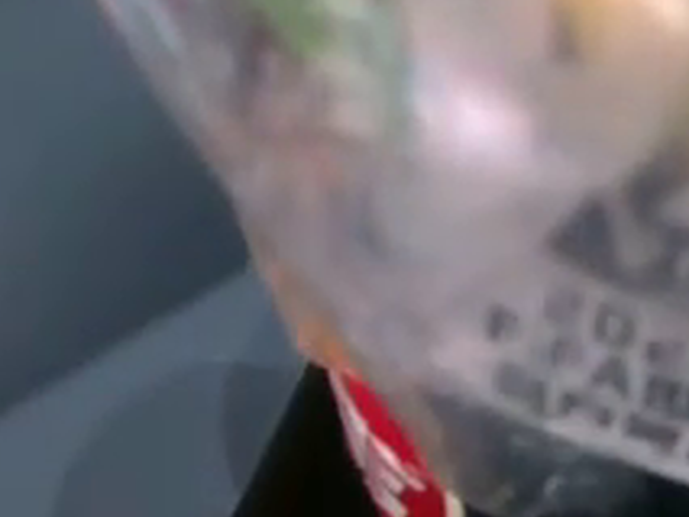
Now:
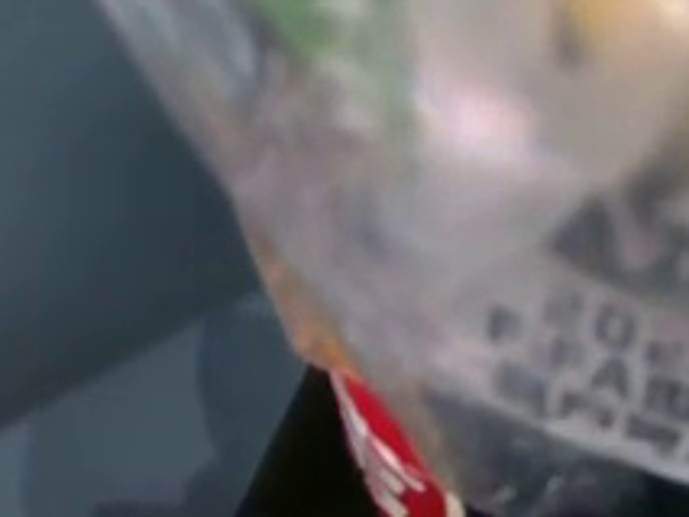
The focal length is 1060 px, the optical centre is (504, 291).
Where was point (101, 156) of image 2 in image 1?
[71, 171]
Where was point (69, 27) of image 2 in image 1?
[38, 52]
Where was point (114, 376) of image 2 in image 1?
[87, 376]
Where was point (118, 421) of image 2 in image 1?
[91, 419]
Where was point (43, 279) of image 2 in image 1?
[17, 289]
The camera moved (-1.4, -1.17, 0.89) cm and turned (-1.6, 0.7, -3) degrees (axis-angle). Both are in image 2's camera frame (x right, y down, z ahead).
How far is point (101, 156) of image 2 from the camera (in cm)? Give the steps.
In image 1: (71, 171)
Lens distortion: small
Corrected for the turn = (71, 171) rotated by (1.6, -0.7, 3) degrees = (62, 117)
Disparity in x = 62 - 101 = -39 px
Pixels from centre = 62 - 504 = -442 px
Depth = (focal length × move right - pixels from centre × move ahead) / disparity = (1060 × (-1.4) - (-442) × 0.89) / (-39) = (-1484 - (-393.38)) / (-39) = -1090.62 / (-39) = 28.0 cm
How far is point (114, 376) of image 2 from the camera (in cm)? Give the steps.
In image 1: (87, 376)
Lens distortion: small
Corrected for the turn = (87, 376) rotated by (1.6, -0.7, 3) degrees = (70, 324)
Disparity in y = 324 - 376 = -52 px
Pixels from centre = 324 - 291 = 33 px
Depth = (focal length × move down - pixels from centre × move ahead) / disparity = (1060 × (-1.17) - 33 × 0.89) / (-52) = (-1240.2 - 29.37) / (-52) = -1269.57 / (-52) = 24.4 cm
